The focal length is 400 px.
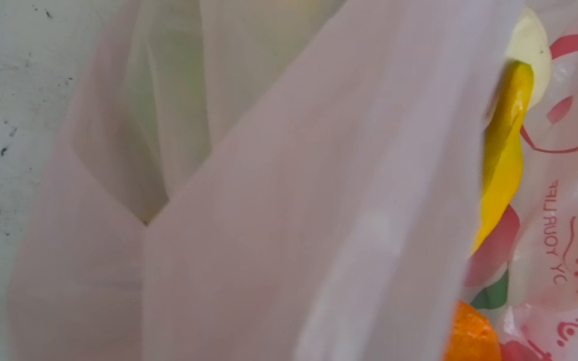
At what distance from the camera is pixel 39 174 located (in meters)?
0.146

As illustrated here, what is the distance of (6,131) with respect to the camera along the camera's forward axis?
0.141 metres

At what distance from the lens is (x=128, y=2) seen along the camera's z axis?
168 mm

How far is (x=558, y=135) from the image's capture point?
214mm

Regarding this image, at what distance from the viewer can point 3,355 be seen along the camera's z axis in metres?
0.136

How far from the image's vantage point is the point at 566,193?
215 mm

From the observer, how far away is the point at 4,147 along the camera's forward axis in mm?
141
